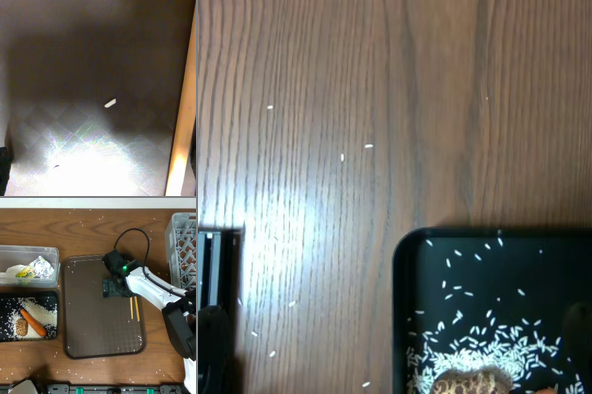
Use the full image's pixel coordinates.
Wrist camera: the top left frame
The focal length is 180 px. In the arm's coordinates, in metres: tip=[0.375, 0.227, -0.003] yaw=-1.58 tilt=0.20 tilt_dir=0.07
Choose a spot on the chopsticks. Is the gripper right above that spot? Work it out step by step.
Chopsticks: at (191, 109)
Going straight down, the gripper lands at: (102, 156)
Gap right in the picture ≈ 0.045 m
Gap up in the picture ≈ 0.029 m
Picture right, in the arm's axes = (cos(yaw), sin(yaw)) = (cos(-1.58), sin(-1.58)) = (-0.009, -1.000)
Picture up, in the arm's axes = (-sin(yaw), cos(yaw)) = (1.000, -0.009)
Move = gap right × picture right + gap up × picture up = 0.045 × (-0.009, -1.000) + 0.029 × (1.000, -0.009) = (0.029, -0.045) m
Target = tip + move = (0.375, 0.227) + (0.029, -0.045) = (0.404, 0.182) m
Distance to move = √(0.029² + (-0.045)²) = 0.054 m
Lined up (within 0.02 m)? 0.054 ≥ 0.02, so no
